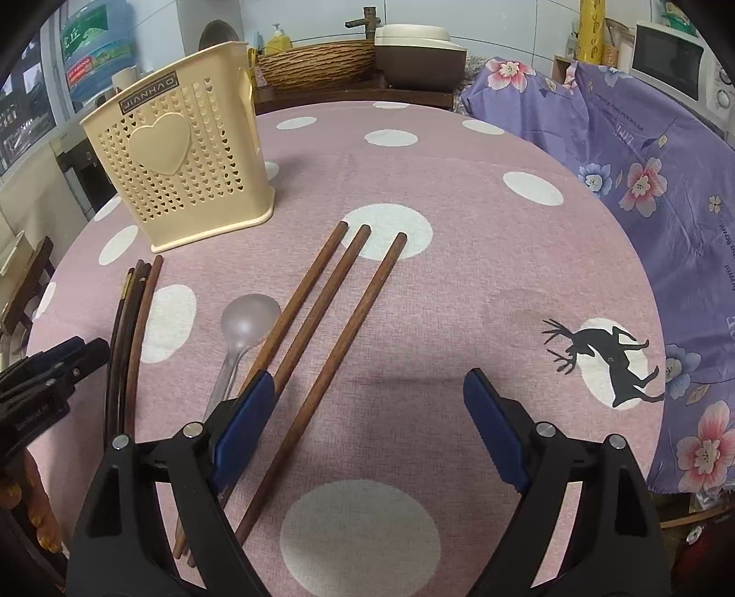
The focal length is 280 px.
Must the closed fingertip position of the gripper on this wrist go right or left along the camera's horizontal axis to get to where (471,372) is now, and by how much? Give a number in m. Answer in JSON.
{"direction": "right", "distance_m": 0.040}

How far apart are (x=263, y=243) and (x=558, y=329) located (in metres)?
0.221

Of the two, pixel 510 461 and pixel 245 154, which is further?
pixel 245 154

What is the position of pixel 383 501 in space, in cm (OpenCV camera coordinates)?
(0.7, 9.1, 10.1)

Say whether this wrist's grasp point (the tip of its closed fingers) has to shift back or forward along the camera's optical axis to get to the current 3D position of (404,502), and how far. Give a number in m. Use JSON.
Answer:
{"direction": "back", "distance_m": 0.029}

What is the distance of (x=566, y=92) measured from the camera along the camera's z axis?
0.476 metres

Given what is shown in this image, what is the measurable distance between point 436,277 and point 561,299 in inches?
3.60

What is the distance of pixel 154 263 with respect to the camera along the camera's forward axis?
200mm

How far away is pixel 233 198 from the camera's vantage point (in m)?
0.202

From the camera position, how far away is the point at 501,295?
167mm

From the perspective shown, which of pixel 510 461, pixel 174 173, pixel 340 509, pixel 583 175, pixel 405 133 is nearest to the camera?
pixel 510 461

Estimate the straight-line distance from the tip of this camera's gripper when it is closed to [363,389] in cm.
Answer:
1.3

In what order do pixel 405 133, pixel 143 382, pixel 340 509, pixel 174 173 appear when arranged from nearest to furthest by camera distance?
1. pixel 340 509
2. pixel 143 382
3. pixel 174 173
4. pixel 405 133

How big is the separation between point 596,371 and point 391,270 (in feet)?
0.495

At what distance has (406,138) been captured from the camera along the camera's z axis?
0.330m

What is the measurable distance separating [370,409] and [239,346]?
8.4 centimetres

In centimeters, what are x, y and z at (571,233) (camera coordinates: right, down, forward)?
(18.6, -5.8, 20.5)

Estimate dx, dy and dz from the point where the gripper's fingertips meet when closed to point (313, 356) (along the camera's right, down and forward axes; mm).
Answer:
(-30, -4, 20)

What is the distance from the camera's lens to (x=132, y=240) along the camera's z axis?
0.239 meters

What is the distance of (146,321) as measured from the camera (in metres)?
0.168

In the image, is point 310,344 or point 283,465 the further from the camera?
point 310,344

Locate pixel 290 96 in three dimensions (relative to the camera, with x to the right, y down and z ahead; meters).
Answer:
(-0.212, -0.547, 0.611)

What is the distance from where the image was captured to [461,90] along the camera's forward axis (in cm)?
56.2

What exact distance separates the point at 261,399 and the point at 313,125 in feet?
1.430

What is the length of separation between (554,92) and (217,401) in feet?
2.939

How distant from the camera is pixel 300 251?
201 mm
